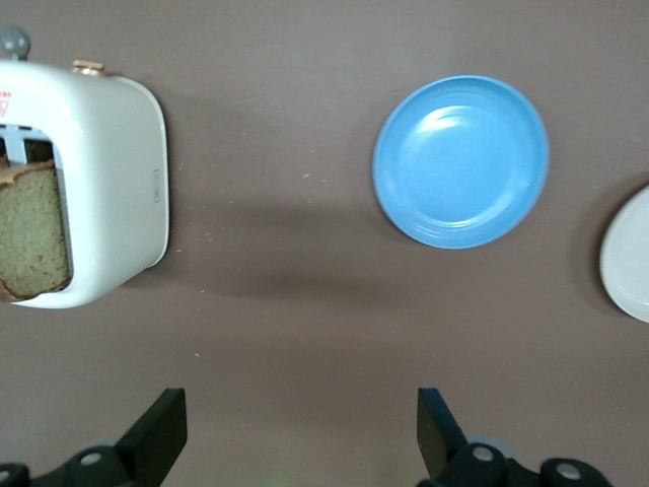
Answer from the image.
To get the blue plate seen at column 462, row 160 out of the picture by the longest sideways route, do I slide it left or right? -> Left.
Between saying the blue plate seen at column 462, row 160 is on the photo's right and saying it is on the photo's left, which is accurate, the first or the second? -> The first.
